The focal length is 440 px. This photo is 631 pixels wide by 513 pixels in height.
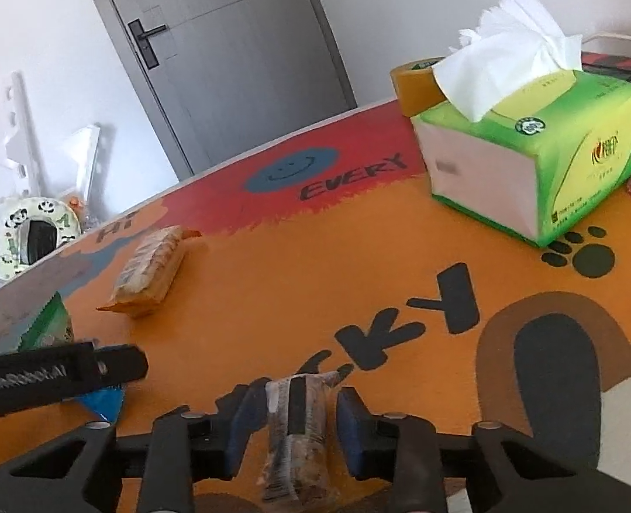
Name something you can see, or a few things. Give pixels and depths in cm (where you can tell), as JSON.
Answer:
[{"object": "clear-wrapped snack bar", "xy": [294, 445]}, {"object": "biscuit pack", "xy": [151, 272], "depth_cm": 28.3}, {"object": "green tissue box", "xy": [537, 152], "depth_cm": 17.6}]

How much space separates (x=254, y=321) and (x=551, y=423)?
6.34 inches

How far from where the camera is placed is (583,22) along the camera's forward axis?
0.552 meters

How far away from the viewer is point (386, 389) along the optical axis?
17.1 centimetres

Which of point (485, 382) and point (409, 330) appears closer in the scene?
point (485, 382)

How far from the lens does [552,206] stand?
0.630 feet

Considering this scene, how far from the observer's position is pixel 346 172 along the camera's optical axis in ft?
1.214

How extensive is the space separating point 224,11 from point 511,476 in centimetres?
193.4

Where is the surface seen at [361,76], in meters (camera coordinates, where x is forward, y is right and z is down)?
(1.704, 0.194, -0.751)

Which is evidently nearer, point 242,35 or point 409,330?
point 409,330

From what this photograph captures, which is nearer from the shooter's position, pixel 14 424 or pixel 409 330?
pixel 409 330

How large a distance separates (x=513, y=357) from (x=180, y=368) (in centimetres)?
16.8

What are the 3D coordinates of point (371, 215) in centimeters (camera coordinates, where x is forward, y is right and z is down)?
(29.3, 3.8, -2.8)

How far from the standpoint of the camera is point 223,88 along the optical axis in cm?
176.4

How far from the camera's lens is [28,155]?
1535 mm

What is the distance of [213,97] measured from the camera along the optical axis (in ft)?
5.812

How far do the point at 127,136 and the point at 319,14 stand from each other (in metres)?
0.988

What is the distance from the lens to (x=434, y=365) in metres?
0.173
